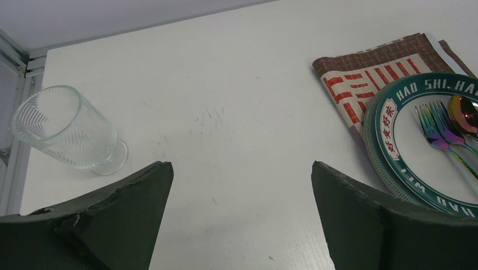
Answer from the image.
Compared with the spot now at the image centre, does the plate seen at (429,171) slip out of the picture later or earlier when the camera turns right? later
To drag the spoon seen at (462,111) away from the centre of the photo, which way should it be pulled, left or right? right
